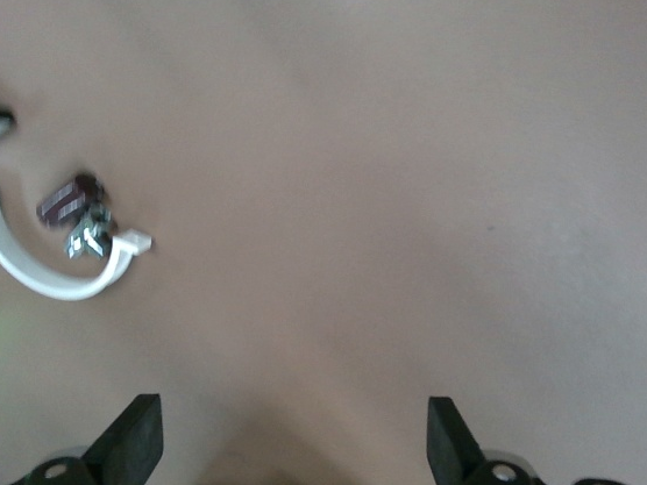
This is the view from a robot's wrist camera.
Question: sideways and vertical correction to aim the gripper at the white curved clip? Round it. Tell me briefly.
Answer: Go 11 inches to the left and 0 inches up.

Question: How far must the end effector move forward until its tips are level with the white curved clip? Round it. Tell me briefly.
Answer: About 12 inches, forward only.

